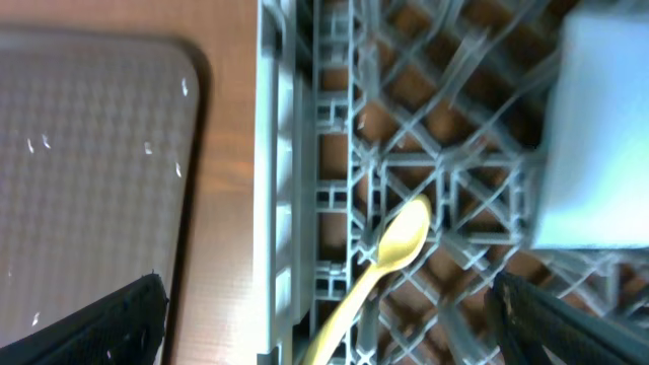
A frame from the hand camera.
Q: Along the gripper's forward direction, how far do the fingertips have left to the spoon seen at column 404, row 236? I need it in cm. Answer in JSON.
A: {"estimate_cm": 11.3}
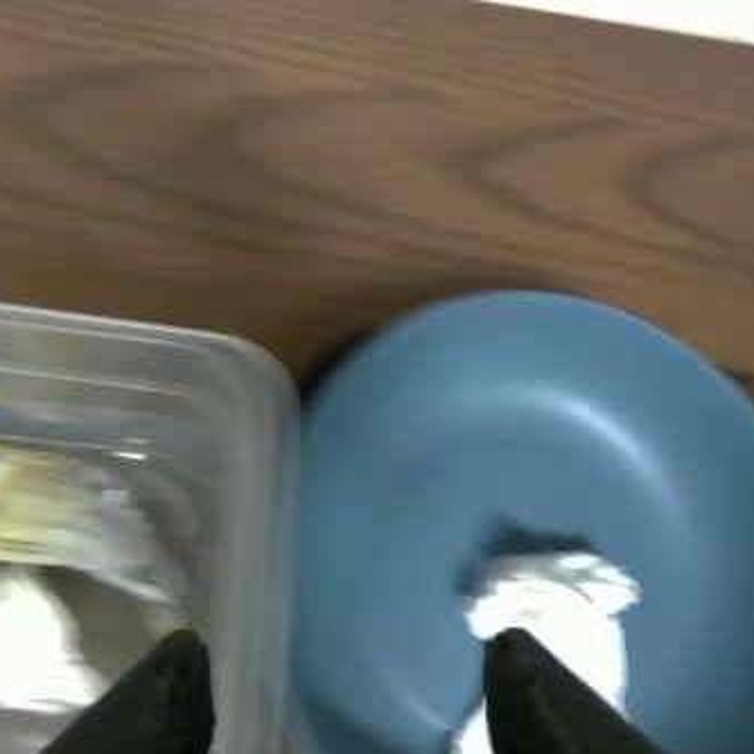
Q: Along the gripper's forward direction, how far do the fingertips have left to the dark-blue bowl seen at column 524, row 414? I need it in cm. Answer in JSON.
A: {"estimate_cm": 19.5}
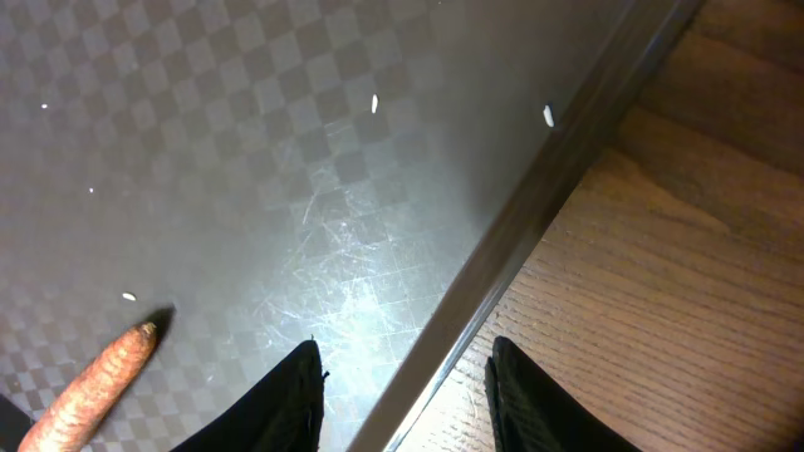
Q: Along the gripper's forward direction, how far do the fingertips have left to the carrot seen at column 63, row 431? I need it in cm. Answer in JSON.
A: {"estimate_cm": 7.2}
